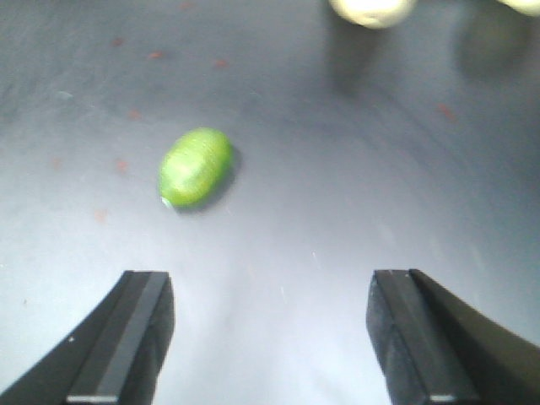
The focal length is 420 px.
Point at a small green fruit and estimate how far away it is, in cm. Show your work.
Position in the image: (197, 165)
Endpoints: (166, 203), (221, 133)
Apparent size = √((221 - 166)² + (203 - 133)²) = 89 px
Real size ≈ 8.2 cm
Distance from the camera = focal length × real size / apparent size = 420 × 8.2 / 89 = 38.7 cm
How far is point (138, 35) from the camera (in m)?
0.479
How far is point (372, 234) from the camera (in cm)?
39.6
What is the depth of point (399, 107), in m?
0.448
